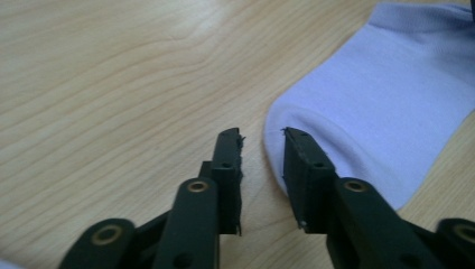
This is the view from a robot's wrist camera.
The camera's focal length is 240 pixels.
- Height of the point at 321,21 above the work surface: 0.000 meters
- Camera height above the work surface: 0.116 meters
